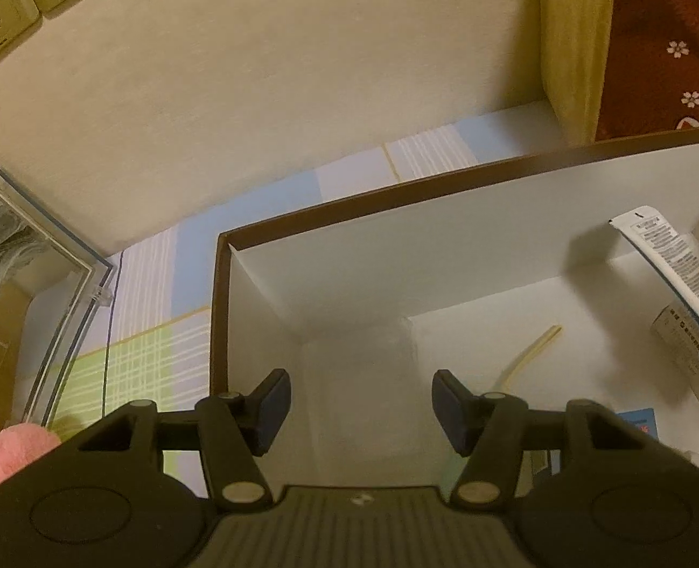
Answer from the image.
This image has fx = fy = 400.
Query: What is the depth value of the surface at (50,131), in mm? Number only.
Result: 259
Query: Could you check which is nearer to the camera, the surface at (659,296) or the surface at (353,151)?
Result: surface at (659,296)
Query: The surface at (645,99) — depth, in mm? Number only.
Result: 189
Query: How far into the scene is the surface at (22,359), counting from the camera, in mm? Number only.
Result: 315
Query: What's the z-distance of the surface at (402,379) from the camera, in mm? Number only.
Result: 243
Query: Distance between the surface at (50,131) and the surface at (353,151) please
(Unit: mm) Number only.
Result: 293
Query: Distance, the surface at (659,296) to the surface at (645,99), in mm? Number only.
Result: 138
